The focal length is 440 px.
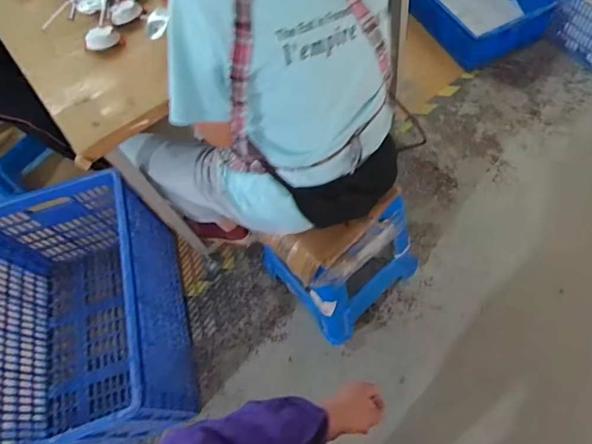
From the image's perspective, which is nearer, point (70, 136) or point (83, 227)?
point (70, 136)

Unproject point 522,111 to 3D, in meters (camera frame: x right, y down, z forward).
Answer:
(0.912, -0.443, 1.647)

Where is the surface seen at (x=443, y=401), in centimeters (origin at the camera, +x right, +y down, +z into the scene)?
(42.9, 50.8, 129.5)

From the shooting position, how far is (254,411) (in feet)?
1.734

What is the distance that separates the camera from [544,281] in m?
1.414

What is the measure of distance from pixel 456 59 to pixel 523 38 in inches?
11.63

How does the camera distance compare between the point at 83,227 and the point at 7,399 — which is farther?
the point at 83,227

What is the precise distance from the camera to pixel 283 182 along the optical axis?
0.806 metres

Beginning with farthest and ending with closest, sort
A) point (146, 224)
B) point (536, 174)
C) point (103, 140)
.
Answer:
point (536, 174)
point (146, 224)
point (103, 140)

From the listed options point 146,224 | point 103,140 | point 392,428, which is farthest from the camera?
point 146,224

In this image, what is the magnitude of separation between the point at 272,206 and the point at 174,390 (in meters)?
0.675

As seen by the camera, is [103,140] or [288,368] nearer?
[103,140]

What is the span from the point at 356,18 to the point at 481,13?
6.006ft

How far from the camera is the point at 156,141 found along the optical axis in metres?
1.046

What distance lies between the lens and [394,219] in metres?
1.065

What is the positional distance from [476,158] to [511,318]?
1.877 feet

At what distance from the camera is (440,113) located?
65.28 inches

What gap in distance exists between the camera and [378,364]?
52.85 inches

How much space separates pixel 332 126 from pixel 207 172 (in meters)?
0.353

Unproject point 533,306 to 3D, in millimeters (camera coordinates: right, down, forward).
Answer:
(769, 270, 1382)

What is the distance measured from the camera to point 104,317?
150.9 centimetres

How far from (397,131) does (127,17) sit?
1.077 metres

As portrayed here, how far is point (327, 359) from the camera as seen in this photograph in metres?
1.407
